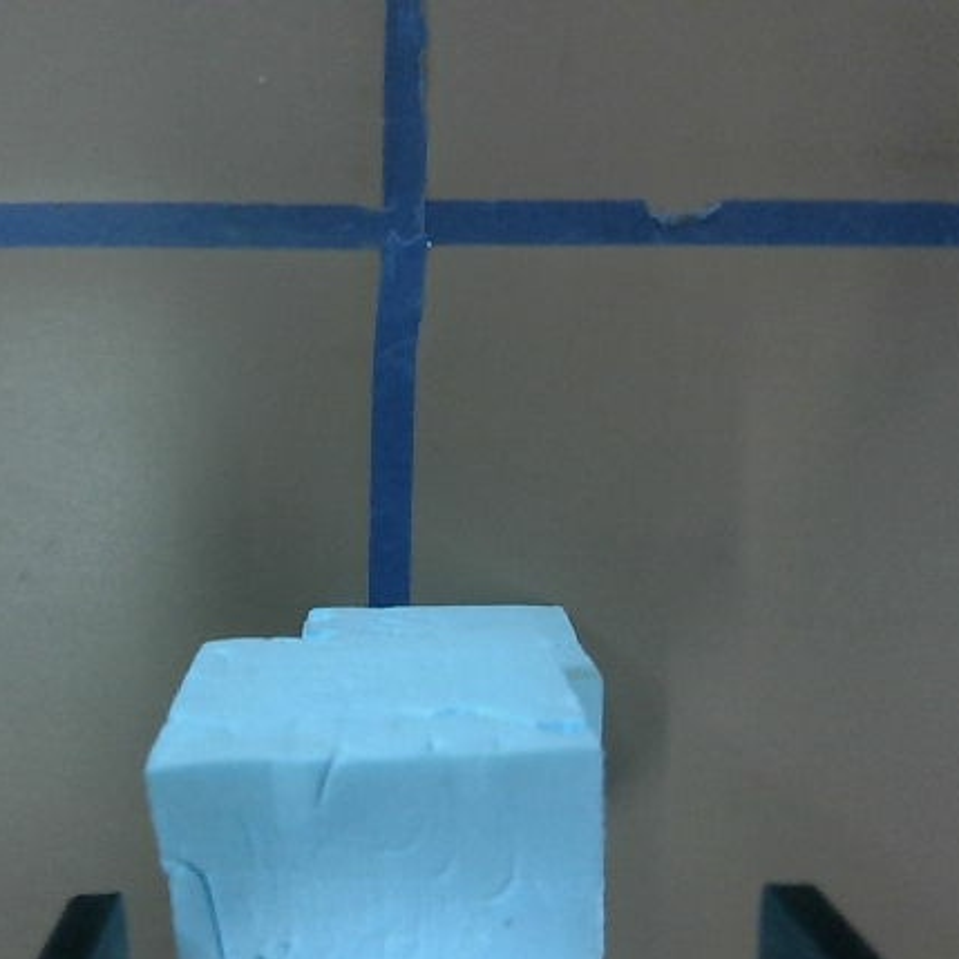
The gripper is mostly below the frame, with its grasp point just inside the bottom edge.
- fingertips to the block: 3.0 centimeters
